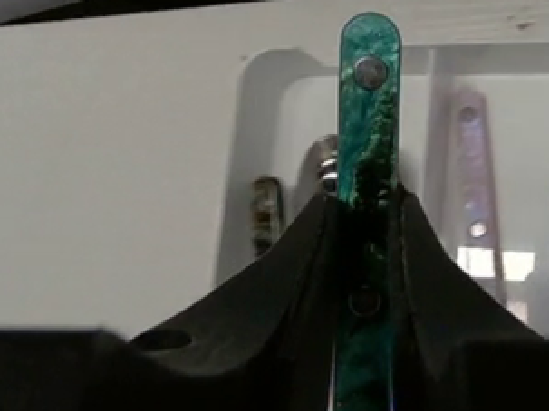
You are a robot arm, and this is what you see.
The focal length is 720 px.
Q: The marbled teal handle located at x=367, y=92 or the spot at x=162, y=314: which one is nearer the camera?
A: The marbled teal handle located at x=367, y=92
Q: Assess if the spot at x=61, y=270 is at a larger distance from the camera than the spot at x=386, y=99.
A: Yes
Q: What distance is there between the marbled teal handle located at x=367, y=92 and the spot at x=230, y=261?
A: Around 168 mm
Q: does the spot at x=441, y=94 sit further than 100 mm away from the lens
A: Yes
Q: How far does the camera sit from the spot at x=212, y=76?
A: Around 345 mm
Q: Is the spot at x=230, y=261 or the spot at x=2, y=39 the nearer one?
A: The spot at x=230, y=261
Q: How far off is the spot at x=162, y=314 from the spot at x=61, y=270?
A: Around 62 mm
